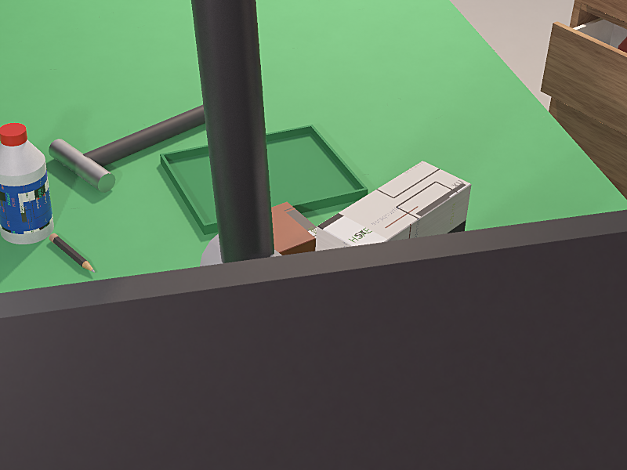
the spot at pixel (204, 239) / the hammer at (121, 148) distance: 0.21 meters
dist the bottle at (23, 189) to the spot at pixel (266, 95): 0.47 meters
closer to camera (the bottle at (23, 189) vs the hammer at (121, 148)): The bottle
